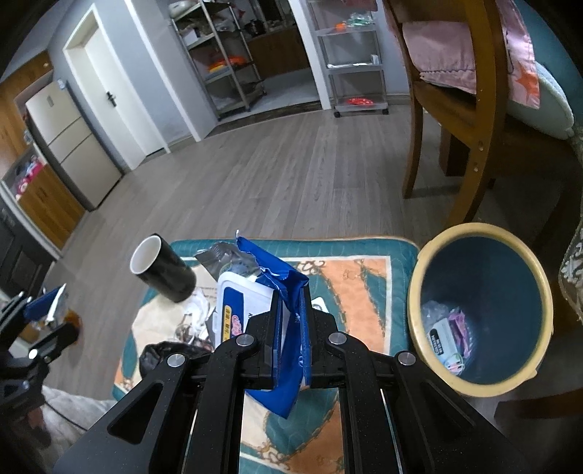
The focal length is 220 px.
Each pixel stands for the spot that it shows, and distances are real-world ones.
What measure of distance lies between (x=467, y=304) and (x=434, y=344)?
0.414ft

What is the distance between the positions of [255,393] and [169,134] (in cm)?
220.4

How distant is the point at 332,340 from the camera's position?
0.254ft

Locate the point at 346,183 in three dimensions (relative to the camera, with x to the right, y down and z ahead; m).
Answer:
(0.204, -0.215, 0.813)

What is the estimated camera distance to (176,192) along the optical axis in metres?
1.20

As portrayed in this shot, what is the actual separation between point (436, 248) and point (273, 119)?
60.87 inches

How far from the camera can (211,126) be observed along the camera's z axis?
183.8cm

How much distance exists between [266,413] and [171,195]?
4.235 ft

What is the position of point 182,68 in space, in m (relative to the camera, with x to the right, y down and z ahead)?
(-0.951, -1.495, 1.338)

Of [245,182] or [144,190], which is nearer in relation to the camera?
[245,182]

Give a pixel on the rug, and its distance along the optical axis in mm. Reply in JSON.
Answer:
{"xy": [364, 277], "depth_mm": 313}

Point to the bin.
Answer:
(539, 303)

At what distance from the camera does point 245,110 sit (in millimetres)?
1868

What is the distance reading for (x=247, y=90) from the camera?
1915mm

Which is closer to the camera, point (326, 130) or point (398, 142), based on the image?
point (398, 142)

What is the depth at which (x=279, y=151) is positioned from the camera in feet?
3.67

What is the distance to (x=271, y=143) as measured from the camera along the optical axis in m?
1.21

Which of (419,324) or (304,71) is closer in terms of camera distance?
(419,324)

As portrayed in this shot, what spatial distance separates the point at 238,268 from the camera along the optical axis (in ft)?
0.51
